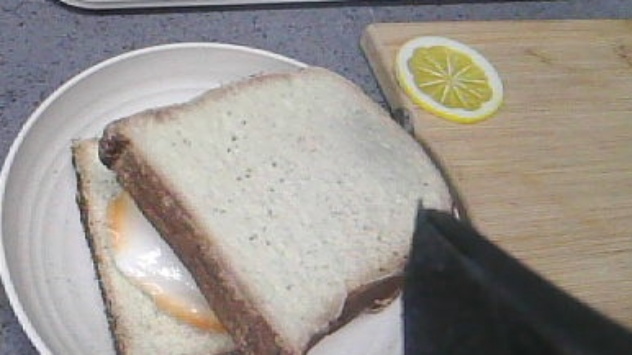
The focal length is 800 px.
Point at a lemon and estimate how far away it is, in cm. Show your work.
Pixel: (442, 72)
Edge pixels: (398, 53), (499, 104)
Span in the image = √((499 − 398)² + (104 − 53)²) = 113 px
Physical span ≈ 5.8 cm
Distance = focal length × physical span ÷ span in the image = 800 × 5.8 ÷ 113 = 41.1 cm
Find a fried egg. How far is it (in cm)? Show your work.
Pixel: (143, 257)
Edge pixels: (108, 212), (199, 328)
Span in the image = √((199 − 108)² + (328 − 212)²) = 147 px
Physical span ≈ 5.7 cm
Distance = focal length × physical span ÷ span in the image = 800 × 5.7 ÷ 147 = 31.0 cm
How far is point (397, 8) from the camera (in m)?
0.49
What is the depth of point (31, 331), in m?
0.28
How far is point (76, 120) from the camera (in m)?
0.37
